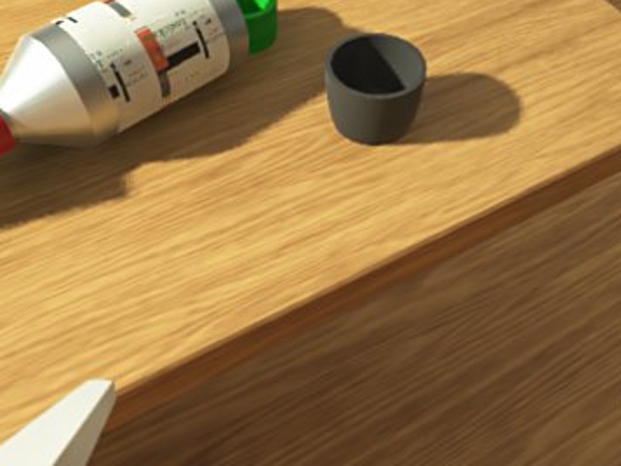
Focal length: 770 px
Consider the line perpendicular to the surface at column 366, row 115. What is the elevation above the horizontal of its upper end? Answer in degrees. roughly 3 degrees
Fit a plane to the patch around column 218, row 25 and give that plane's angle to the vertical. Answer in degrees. roughly 30 degrees
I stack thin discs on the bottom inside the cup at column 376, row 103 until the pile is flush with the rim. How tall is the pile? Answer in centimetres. roughly 3.7 cm
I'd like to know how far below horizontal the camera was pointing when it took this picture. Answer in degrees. roughly 53 degrees
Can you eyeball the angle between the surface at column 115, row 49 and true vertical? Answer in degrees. roughly 52 degrees
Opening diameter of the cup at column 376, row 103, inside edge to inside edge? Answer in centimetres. roughly 5.1 cm
